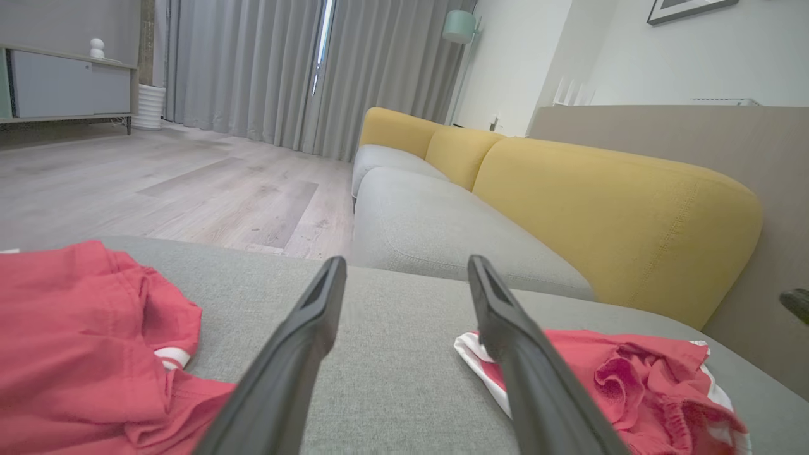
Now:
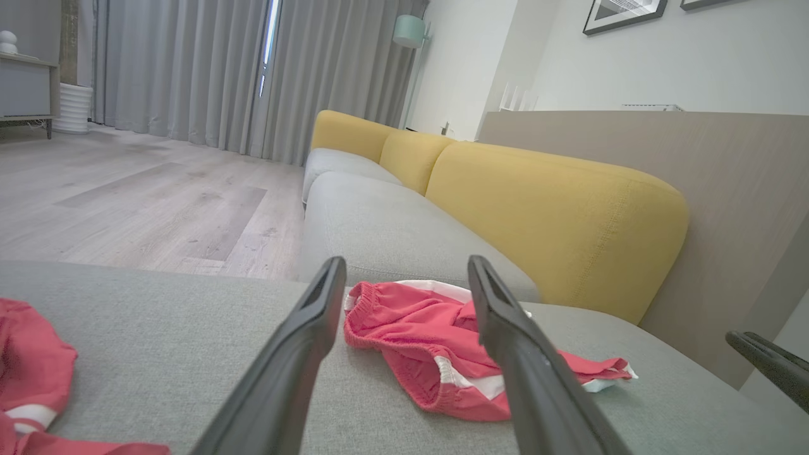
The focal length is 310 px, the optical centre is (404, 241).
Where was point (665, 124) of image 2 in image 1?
[740, 119]
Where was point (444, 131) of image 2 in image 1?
[492, 127]
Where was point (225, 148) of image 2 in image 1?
[280, 144]
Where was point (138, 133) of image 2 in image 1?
[203, 130]
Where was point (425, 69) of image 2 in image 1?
[474, 64]
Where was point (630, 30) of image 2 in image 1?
[701, 19]
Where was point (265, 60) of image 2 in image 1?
[318, 60]
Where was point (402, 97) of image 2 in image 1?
[450, 93]
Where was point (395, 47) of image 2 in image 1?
[445, 42]
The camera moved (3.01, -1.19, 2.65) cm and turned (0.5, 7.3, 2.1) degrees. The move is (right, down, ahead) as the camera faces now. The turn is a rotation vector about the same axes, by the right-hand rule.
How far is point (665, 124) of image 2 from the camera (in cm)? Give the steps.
Match in image 1: (740, 119)
Lens distortion: too large to triangulate
Depth ≈ 89.9 cm
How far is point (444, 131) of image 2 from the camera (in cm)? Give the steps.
Match in image 1: (492, 127)
Lens distortion: small
With the camera's turn undone = (492, 127) rotated by (-0.5, -7.3, -2.1) degrees = (446, 131)
Parallax in x = 446 − 444 = 2 px, too small to triangulate
Depth ≈ 235.7 cm
